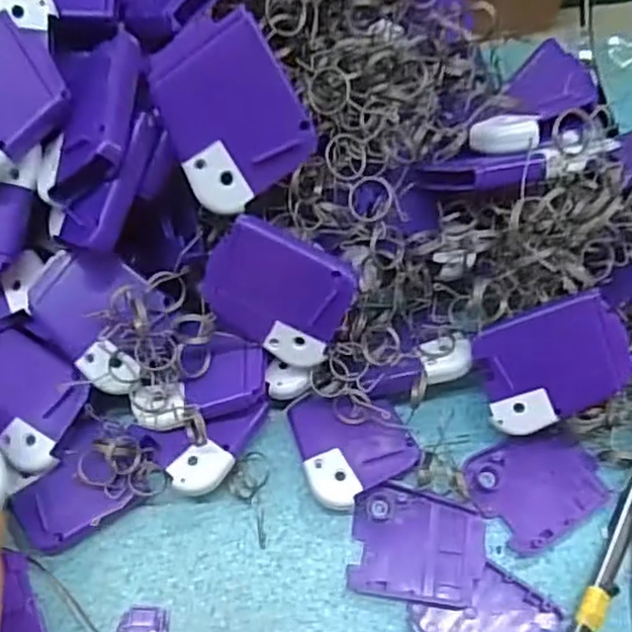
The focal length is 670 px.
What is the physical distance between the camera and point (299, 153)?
0.285 m

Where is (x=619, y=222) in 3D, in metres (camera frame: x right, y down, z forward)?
(0.132, -0.037, 0.314)

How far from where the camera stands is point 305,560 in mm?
298

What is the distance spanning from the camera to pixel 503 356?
30.8 cm

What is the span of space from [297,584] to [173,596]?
58 millimetres

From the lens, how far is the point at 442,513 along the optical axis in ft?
1.006

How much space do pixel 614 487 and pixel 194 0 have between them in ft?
0.914

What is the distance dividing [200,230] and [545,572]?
22.1 cm

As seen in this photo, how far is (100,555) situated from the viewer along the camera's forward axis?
294 millimetres

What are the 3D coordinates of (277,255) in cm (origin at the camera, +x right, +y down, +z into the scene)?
(-1.7, -2.2, 28.4)

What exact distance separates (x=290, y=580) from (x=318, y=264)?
143mm

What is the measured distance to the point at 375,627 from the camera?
0.286 metres

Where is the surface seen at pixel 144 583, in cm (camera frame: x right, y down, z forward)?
(-8.0, 12.5, 29.0)

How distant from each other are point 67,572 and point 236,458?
0.313ft

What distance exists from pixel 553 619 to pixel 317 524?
115 millimetres

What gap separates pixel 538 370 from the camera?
30.5cm

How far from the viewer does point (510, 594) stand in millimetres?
292

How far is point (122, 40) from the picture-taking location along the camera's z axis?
0.280 meters
